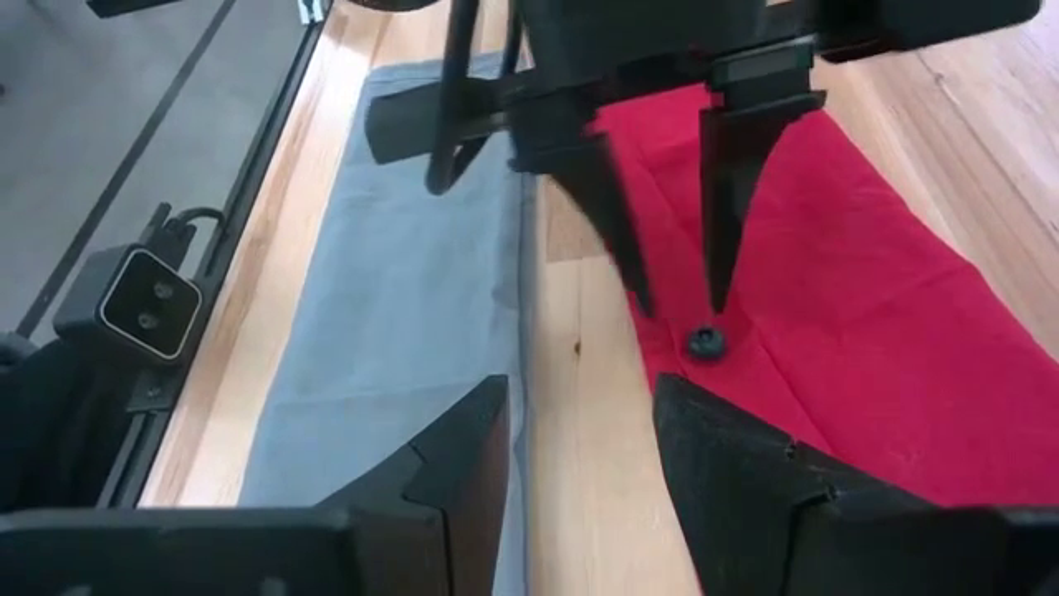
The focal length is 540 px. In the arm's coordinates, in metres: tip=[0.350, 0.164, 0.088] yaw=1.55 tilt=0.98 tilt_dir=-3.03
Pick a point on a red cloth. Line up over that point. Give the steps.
Red cloth: pixel (884, 361)
Spot straight below the gripper: (614, 513)
Offset right in the picture ≈ 0.103 m
Offset up in the picture ≈ 0.047 m
Picture right, in the arm's axes = (cos(yaw), sin(yaw)) = (cos(1.55), sin(1.55)) = (0.021, 1.000)
Picture up, in the arm's axes = (-sin(yaw), cos(yaw)) = (-1.000, 0.021)
Move = offset right * picture right + offset up * picture up = 0.103 * (0.021, 1.000) + 0.047 * (-1.000, 0.021) = (-0.045, 0.104) m
Target = tip + move = (0.350, 0.164) + (-0.045, 0.104) = (0.305, 0.268) m
Distance to move = sqrt((-0.045)^2 + 0.104^2) = 0.113 m
Lined up before the move (within 0.02 m)? 0.113 >= 0.02, so no
